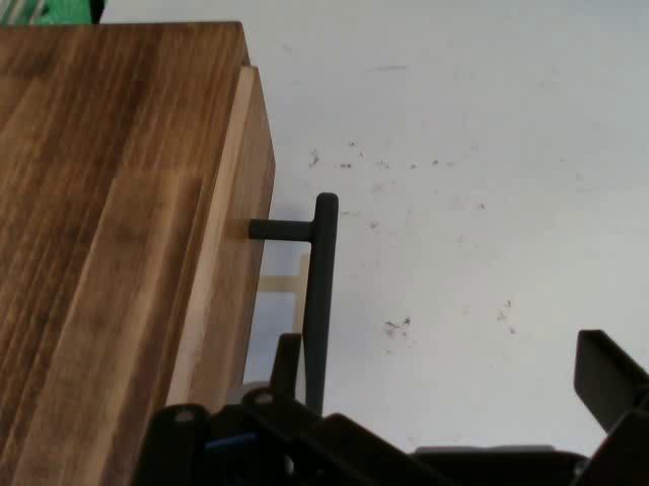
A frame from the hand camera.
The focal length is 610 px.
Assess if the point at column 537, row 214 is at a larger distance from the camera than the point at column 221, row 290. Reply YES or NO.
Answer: YES
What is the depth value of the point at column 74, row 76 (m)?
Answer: 0.366 metres
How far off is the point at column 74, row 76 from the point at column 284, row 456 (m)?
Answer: 0.317 metres
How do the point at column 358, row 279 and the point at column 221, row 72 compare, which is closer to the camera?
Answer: the point at column 221, row 72
